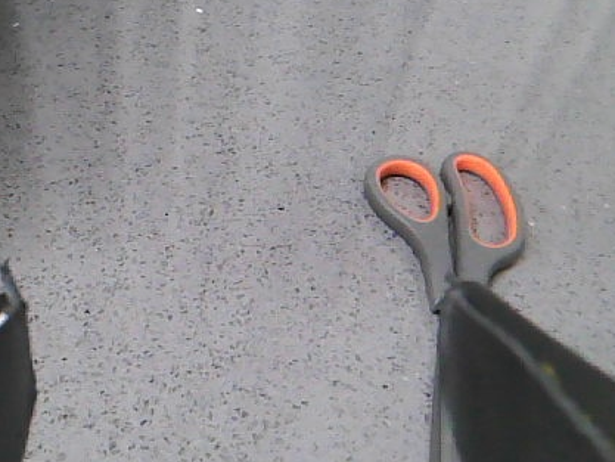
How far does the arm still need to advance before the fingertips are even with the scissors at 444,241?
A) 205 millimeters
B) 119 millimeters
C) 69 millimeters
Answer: A
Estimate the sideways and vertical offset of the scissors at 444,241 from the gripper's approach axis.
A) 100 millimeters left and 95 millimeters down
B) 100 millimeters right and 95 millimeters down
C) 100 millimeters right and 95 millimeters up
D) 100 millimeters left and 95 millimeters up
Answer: B
